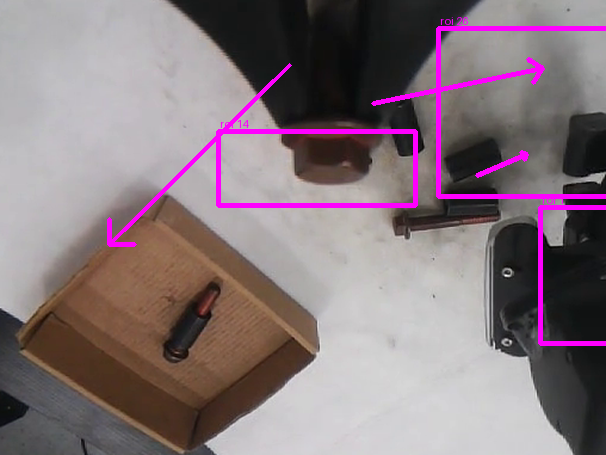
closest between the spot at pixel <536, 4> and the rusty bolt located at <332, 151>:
the rusty bolt located at <332, 151>
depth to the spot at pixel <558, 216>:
40.9cm
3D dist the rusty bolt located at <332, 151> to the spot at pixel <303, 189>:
29.7cm
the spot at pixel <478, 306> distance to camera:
44.7cm
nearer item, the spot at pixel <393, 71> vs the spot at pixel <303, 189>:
the spot at pixel <393, 71>
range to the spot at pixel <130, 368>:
48.4cm
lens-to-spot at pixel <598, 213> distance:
28.9cm
